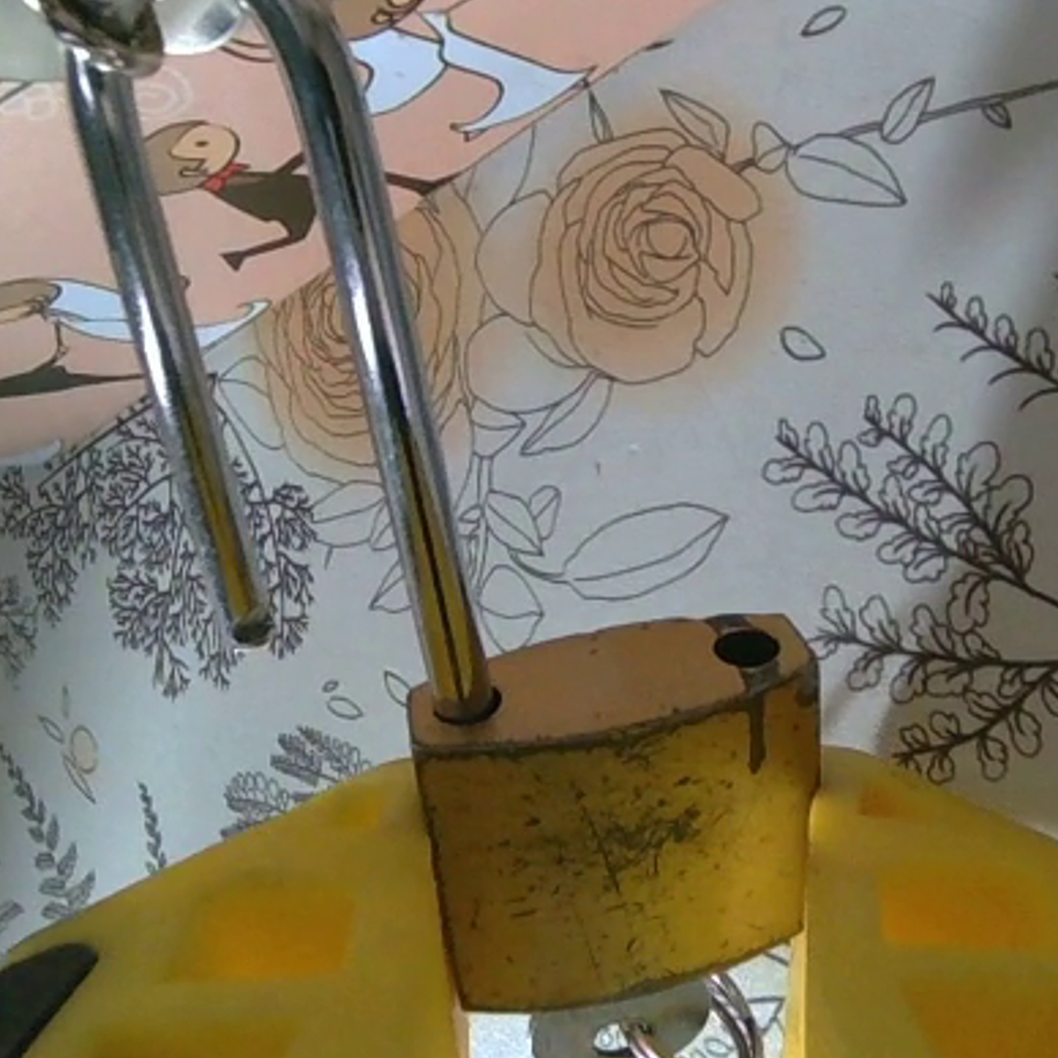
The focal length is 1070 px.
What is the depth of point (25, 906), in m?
0.178
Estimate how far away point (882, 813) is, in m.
0.079
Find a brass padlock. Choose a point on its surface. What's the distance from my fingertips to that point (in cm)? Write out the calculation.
Where the fingertips would meet: pixel (618, 822), depth ≈ 9.3 cm
Brass padlock: pixel (614, 786), depth ≈ 7.7 cm
Forward = object depth − fingertip depth = 7.7 − 9.3 = -1.6 cm
Right of the fingertips ≈ 0.0 cm
Down from the fingertips ≈ -0.9 cm
Distance = √(forward² + right² + down²) = √((-1.6)² + 0.0² + (-0.9)²) = 1.8 cm
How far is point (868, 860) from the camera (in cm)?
7.2
